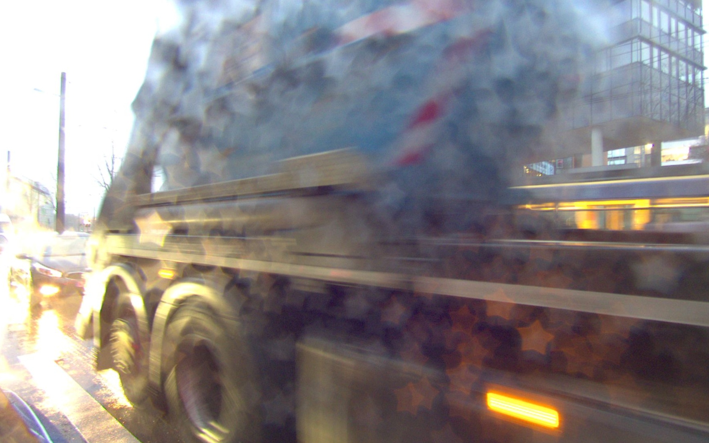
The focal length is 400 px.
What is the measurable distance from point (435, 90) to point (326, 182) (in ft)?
2.56

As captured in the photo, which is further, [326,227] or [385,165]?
[385,165]

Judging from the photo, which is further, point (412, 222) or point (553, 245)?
point (412, 222)

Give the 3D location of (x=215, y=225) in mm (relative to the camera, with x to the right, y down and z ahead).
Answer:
(-822, 23, 2413)

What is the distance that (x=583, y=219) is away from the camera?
1.75 meters

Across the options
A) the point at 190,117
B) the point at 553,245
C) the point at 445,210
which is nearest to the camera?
the point at 553,245

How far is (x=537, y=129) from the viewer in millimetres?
2983

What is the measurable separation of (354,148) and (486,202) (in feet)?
6.40

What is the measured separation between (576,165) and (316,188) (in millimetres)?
1178

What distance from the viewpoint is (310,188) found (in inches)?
78.9

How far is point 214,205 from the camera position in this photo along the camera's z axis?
2.54 meters

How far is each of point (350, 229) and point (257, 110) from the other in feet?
3.76

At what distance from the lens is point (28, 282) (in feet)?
27.4

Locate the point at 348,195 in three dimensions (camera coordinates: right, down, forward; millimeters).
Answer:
(-27, -129, 2092)

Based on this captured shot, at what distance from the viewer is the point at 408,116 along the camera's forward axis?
2.12 meters

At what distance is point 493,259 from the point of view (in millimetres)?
3437

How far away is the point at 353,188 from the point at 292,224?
42cm

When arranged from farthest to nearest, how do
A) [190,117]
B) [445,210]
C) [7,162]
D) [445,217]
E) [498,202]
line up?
[7,162] → [498,202] → [190,117] → [445,210] → [445,217]

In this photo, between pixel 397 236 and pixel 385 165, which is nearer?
pixel 385 165

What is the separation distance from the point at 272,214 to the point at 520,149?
2.10m

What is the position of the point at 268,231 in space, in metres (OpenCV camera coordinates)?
(-0.41, 0.05, 1.96)

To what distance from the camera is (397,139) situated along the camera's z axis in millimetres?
2182

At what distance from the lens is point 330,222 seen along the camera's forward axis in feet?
5.94
